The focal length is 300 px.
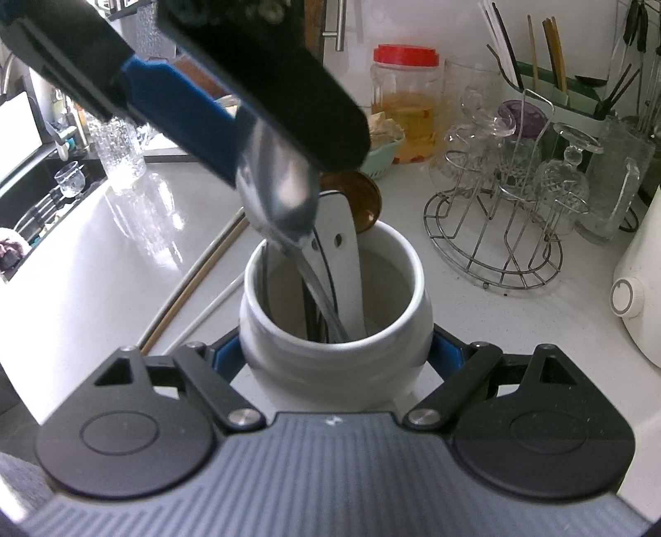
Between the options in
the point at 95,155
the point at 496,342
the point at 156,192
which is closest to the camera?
the point at 496,342

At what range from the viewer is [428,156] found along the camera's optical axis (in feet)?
1.41

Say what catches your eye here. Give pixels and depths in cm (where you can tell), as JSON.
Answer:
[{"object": "white spatula", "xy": [345, 264], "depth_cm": 10.2}, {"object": "wire rack", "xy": [493, 244]}, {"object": "white jar", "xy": [337, 375], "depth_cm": 8.6}]

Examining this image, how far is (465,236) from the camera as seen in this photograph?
1.014 ft

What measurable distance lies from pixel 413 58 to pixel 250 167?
1.208ft

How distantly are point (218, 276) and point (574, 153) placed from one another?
38.4 centimetres

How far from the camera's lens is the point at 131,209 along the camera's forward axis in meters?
0.38

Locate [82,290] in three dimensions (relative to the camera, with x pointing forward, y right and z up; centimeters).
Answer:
(26.8, -29.8, -4.1)

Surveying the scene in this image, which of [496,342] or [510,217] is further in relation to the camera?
[510,217]

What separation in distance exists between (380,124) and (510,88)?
18.8cm

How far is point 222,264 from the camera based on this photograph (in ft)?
0.96

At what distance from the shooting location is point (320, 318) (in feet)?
0.37

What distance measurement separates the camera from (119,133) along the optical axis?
14.78 inches

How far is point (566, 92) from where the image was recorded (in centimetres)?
27.6

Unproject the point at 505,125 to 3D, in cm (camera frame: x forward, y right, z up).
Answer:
(24.1, 16.3, 12.5)

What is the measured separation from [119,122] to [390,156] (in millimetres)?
424

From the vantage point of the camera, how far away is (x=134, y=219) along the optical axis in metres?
0.36

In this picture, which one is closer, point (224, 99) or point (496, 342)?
point (496, 342)
